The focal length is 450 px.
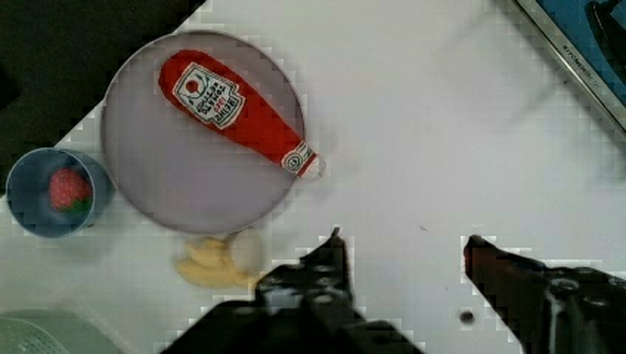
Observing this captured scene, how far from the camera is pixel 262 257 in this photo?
1.927 ft

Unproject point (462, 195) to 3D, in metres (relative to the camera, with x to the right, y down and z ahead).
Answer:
(0.184, 0.031, 0.593)

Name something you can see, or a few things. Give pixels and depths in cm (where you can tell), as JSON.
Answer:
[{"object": "peeled banana", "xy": [217, 260], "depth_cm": 57.4}, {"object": "red ketchup bottle", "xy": [235, 111], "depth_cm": 54.7}, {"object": "lilac round plate", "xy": [170, 183], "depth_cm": 58.3}, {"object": "strawberry", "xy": [68, 191], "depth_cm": 55.7}, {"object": "blue bowl", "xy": [28, 221]}]

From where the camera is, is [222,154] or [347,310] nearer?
[347,310]

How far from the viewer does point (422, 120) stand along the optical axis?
592 mm

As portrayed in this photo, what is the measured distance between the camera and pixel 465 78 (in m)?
0.592

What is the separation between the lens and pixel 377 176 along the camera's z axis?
59.1cm

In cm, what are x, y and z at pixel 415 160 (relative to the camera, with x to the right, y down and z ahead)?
(12.3, -1.5, 59.2)

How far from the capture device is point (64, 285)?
0.589m

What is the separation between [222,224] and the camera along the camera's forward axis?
58.4 cm

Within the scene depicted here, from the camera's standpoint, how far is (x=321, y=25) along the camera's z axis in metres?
0.592

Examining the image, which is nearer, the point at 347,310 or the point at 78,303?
the point at 347,310

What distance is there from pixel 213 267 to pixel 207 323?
0.499m

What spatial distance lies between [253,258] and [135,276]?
0.154 metres

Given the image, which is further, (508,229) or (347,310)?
(508,229)

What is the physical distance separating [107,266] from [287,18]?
0.393m

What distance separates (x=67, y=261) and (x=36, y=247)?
1.72 inches

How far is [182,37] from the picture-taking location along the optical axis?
0.558 meters
